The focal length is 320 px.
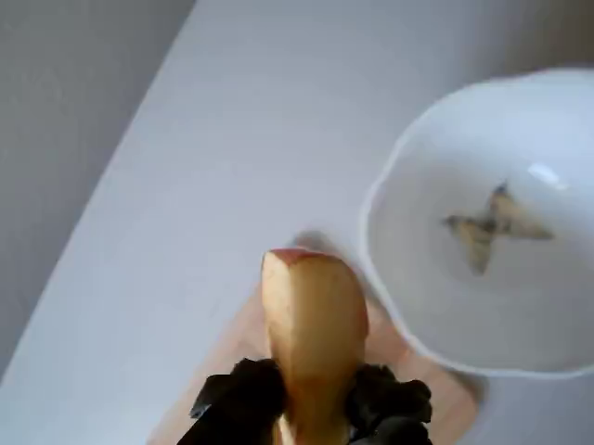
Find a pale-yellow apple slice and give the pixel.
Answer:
(314,324)

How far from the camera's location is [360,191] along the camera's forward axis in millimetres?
233

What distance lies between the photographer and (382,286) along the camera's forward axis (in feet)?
0.726

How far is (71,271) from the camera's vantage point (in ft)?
1.156

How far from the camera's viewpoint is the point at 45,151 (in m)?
0.303

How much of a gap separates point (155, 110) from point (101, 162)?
8.8 cm

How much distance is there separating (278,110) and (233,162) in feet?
0.184

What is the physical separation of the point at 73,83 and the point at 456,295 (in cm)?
35.0

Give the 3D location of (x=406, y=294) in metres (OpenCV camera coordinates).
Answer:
(0.091, 0.034, 0.218)

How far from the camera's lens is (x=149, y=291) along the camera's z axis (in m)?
0.309

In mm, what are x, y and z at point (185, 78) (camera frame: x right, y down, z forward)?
(-78, -150, 294)

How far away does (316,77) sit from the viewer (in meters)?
0.247

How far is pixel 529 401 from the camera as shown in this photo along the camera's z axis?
193mm

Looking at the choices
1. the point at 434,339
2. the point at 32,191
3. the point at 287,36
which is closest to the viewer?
the point at 434,339

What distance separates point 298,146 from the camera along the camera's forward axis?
9.92 inches

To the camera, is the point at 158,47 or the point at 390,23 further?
the point at 158,47

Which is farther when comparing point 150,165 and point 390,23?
point 150,165

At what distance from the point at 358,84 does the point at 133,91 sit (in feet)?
0.718
